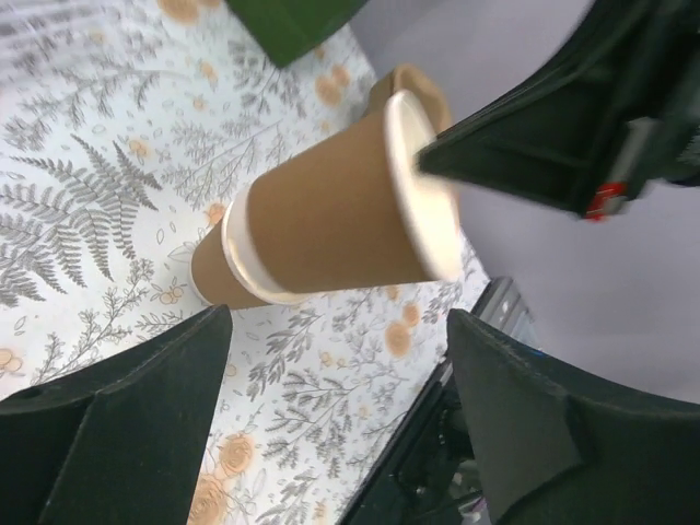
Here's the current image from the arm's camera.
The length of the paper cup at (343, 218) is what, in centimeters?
11.0

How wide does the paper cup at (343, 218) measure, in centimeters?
7.1

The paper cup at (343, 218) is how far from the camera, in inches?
6.9

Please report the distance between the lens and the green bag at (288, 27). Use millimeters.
429

